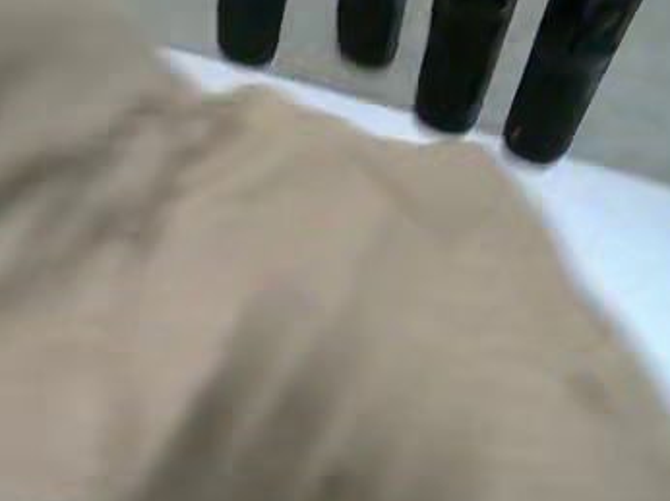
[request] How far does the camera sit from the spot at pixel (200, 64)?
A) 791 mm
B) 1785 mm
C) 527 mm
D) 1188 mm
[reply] A
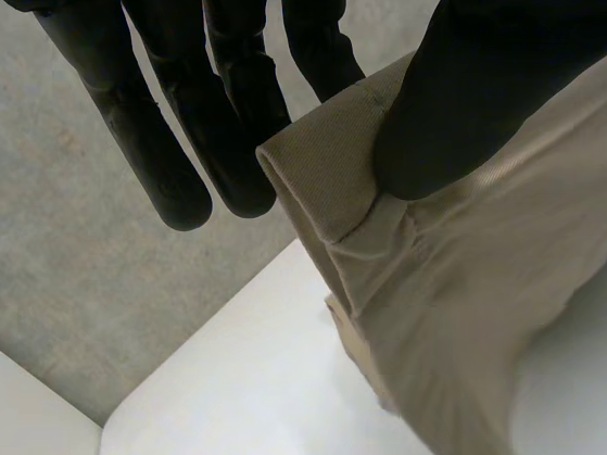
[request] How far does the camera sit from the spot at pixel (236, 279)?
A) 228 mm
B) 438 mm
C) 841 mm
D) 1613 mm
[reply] C
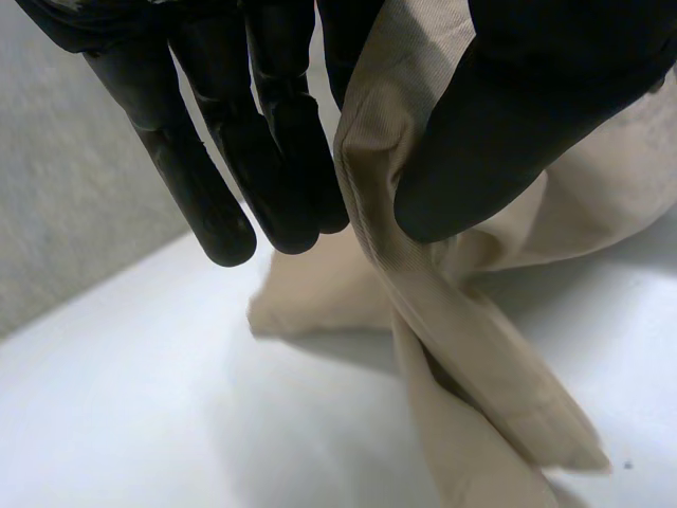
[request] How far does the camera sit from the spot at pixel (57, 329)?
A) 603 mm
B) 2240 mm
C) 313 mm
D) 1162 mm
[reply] A
